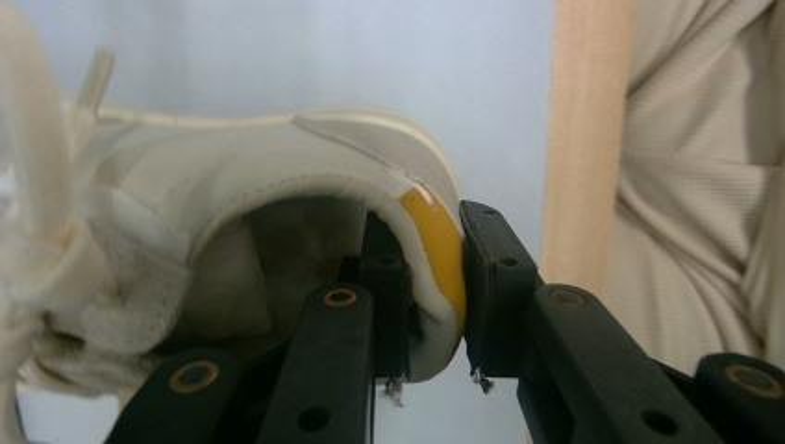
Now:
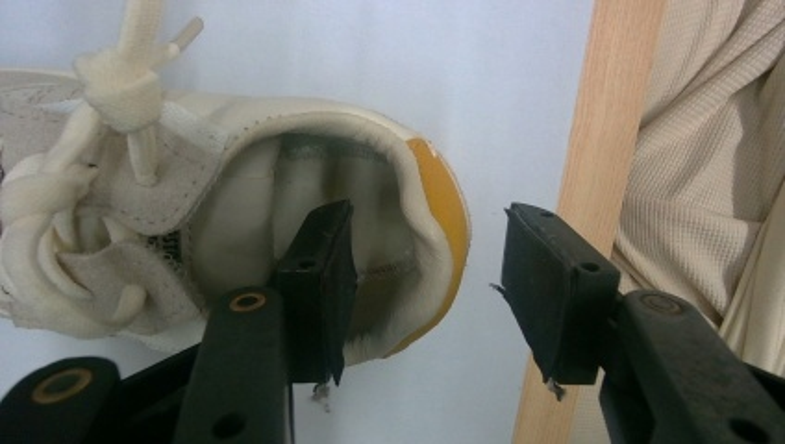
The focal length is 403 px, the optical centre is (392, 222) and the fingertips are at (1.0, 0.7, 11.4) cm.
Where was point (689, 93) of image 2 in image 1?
[689, 40]
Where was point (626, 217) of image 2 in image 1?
[634, 174]
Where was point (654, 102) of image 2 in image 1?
[653, 53]
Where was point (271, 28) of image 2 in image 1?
[258, 39]
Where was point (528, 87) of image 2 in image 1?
[501, 58]
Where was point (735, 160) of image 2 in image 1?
[745, 104]
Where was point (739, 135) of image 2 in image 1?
[746, 78]
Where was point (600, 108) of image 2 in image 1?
[583, 67]
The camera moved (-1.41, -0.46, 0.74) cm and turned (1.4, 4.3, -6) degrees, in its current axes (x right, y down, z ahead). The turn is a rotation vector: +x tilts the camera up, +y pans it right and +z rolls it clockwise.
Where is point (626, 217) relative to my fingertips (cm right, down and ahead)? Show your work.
In image 1: (634, 174)
Lens distortion: small
Without the rotation = (634, 174) rotated by (-1.4, -4.3, 6) degrees = (597, 209)
Shift in x = 597 - 626 = -29 px
Pixels from centre = 597 - 392 = 205 px
Depth = (focal length × move right - pixels from centre × move ahead) / shift = (403 × (-1.41) - 205 × 0.74) / (-29) = (-568.23 - 151.7) / (-29) = -719.93 / (-29) = 24.8 cm
Right of the camera = (x - centre x) × depth / focal length = (626 - 392) × 24.8 / 403 = 14.4 cm
Down from the camera = (y - centre y) × depth / focal length = (217 - 222) × 24.8 / 403 = -0.3 cm
Offset = (right, down, depth) - fingertips = (14.4, -0.3, 24.8) - (1.0, 0.7, 11.4) = (13.4, -1.0, 13.4) cm
Between the fingers? no
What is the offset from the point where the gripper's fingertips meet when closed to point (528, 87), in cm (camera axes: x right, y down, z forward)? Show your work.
In image 1: (501, 58)
Lens distortion: small
Without the rotation = (501, 58) rotated by (-1.4, -4.3, 6) degrees = (484, 83)
Shift in x = 484 - 528 = -44 px
Pixels from centre = 484 - 392 = 92 px
Depth = (focal length × move right - pixels from centre × move ahead) / shift = (403 × (-1.41) - 92 × 0.74) / (-44) = (-568.23 - 68.08) / (-44) = -636.31 / (-44) = 14.5 cm
Right of the camera = (x - centre x) × depth / focal length = (528 - 392) × 14.5 / 403 = 4.9 cm
Down from the camera = (y - centre y) × depth / focal length = (87 - 222) × 14.5 / 403 = -4.9 cm
Offset = (right, down, depth) - fingertips = (4.9, -4.9, 14.5) - (1.0, 0.7, 11.4) = (3.9, -5.6, 3.1) cm
Between the fingers? no
